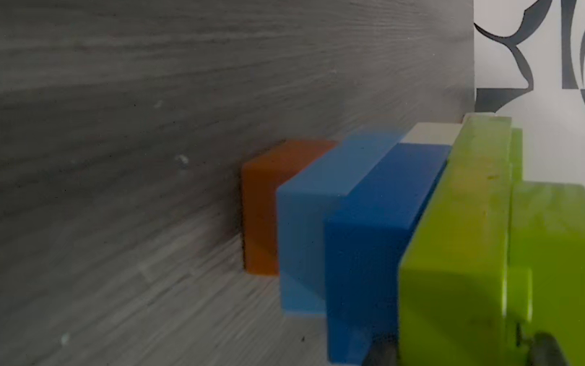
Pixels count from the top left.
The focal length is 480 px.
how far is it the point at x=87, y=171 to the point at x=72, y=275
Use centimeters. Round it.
Just about 2 centimeters.
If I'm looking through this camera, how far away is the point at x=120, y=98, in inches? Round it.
That's 5 inches.
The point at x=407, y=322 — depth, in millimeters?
It's roughly 84 millimeters from the lens.
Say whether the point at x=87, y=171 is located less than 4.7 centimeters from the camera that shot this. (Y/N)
N
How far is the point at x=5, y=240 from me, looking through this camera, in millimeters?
Depth: 100 millimeters.
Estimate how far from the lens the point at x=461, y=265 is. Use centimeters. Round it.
8 centimeters, roughly.
